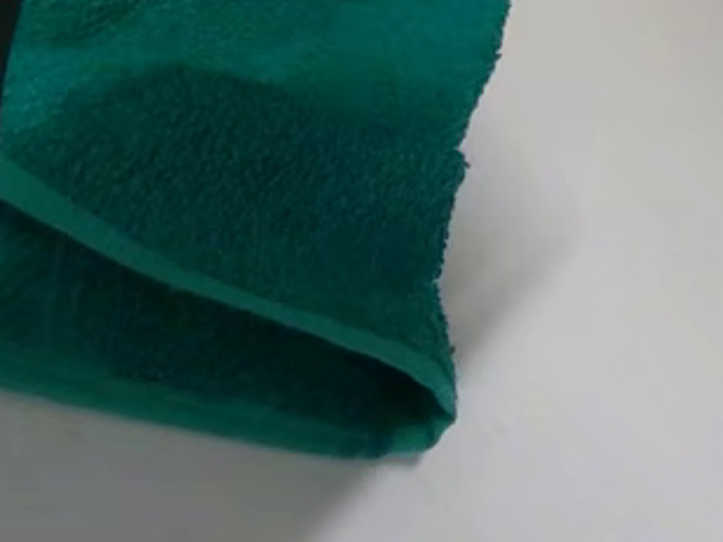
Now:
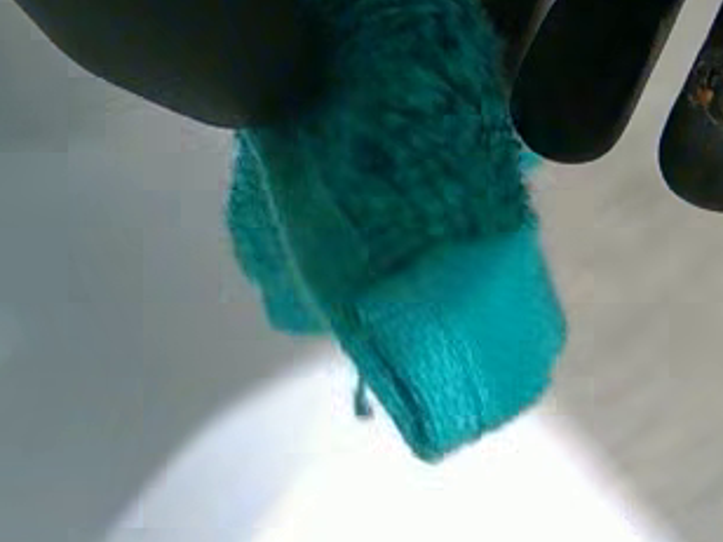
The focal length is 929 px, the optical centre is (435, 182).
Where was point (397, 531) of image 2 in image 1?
out of view
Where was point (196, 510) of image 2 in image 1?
out of view
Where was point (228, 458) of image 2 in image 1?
out of view
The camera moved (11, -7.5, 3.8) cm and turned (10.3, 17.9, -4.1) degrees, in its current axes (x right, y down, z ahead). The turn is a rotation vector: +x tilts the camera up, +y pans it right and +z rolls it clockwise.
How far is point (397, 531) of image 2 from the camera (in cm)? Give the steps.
Same point in image 1: out of view, so can't triangulate
Depth ≈ 56.2 cm
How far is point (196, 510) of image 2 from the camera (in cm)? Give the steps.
Same point in image 1: out of view, so can't triangulate
Depth ≈ 43.5 cm
